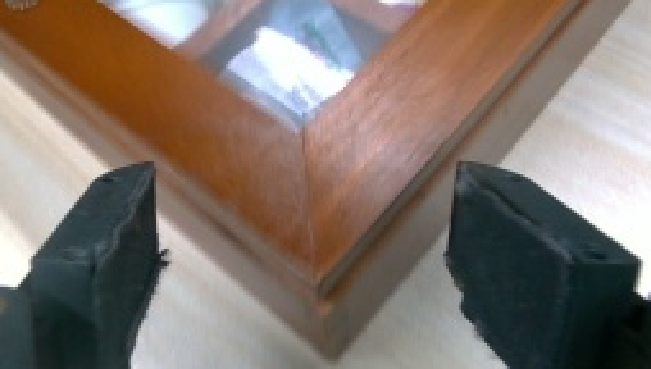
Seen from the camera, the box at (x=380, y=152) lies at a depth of 106 millimetres.
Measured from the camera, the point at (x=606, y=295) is 71 millimetres away.
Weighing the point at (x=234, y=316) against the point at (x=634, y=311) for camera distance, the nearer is the point at (x=634, y=311).
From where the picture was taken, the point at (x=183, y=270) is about 162 millimetres away.
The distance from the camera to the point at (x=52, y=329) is 63 millimetres.
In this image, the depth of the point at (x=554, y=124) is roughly 178 millimetres.
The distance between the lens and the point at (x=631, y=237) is 161 millimetres.
